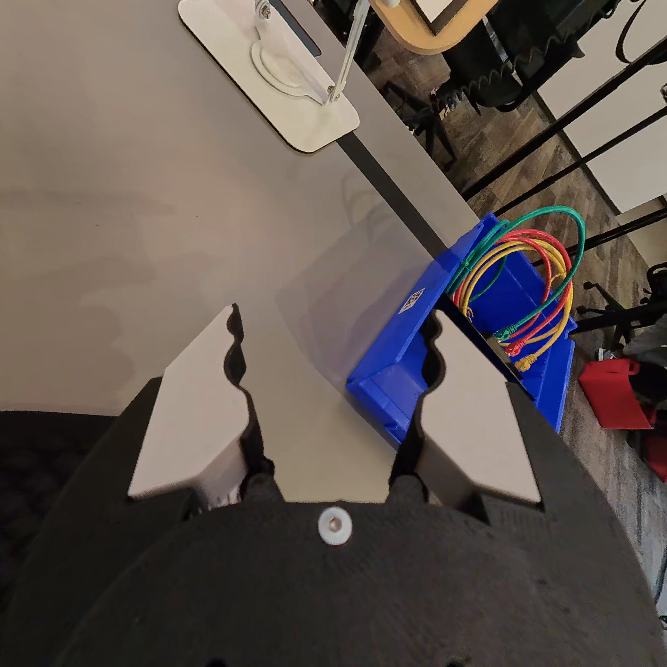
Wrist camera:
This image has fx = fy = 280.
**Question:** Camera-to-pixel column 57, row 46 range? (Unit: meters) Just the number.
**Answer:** 0.265

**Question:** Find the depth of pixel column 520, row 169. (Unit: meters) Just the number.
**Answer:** 2.554

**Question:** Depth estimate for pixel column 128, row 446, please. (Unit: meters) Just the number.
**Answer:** 0.067

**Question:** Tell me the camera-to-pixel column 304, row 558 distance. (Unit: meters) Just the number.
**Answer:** 0.046

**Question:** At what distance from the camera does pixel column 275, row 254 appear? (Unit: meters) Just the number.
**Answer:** 0.319

